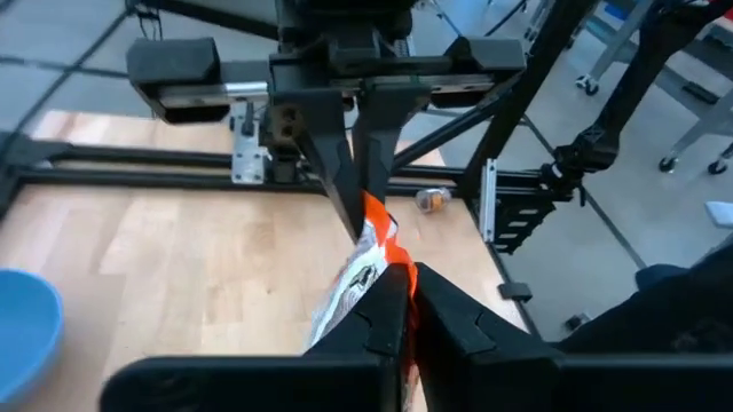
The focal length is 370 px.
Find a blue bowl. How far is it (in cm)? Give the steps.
Position in the image: (31, 309)
Opposite edges: (31, 275), (31, 389)
Size in the image = 389 - 275 = 114 px
Actual size: about 11.1 cm
Distance = focal length * actual size / size in the image = 370 * 11.1 / 114 = 36.0 cm
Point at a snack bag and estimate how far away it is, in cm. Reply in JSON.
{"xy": [352, 287], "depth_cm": 13.2}
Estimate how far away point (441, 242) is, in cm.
65.5
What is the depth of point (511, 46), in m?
0.186
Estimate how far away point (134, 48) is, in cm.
14.5
